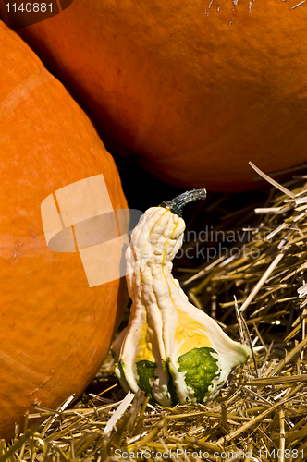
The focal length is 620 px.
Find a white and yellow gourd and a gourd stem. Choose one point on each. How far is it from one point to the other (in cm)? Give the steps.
White and yellow gourd: at (169, 319), depth ~ 41.7 cm
Gourd stem: at (184, 200), depth ~ 43.7 cm
Gap across the image ~ 8.1 cm
Depth gap = 43.7 - 41.7 = 2.0 cm
Distance = sqrt(gap across the image**2 + depth gap**2) = sqrt(8.1**2 + 2.0**2) = 8.3 cm
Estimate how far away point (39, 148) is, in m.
0.390
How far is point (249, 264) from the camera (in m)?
0.497
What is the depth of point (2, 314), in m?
0.367
